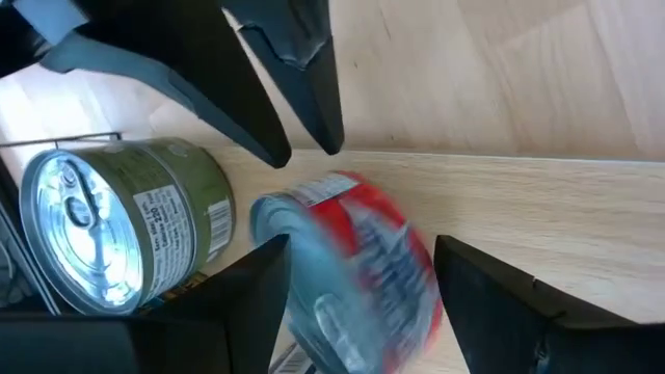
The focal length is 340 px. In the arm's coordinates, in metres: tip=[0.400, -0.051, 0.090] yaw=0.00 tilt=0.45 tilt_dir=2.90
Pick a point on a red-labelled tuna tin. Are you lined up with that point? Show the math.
Red-labelled tuna tin: pixel (364, 304)
Spot straight below the gripper: (375, 239)
Offset right in the picture ≈ 0.001 m
Offset up in the picture ≈ -0.017 m
Picture right, in the arm's axes = (cos(yaw), sin(yaw)) = (cos(0.00), sin(0.00)) = (1.000, 0.000)
Picture up, in the arm's axes = (-sin(yaw), cos(yaw)) = (0.000, 1.000)
Move = offset right * picture right + offset up * picture up = 0.001 * (1.000, 0.000) + (-0.017) * (0.000, 1.000) = (0.001, -0.017) m
Target = tip + move = (0.400, -0.051) + (0.001, -0.017) = (0.401, -0.068) m
Distance to move = sqrt(0.001^2 + (-0.017)^2) = 0.017 m
Lined up (within 0.02 m)? 0.017 < 0.02, so yes
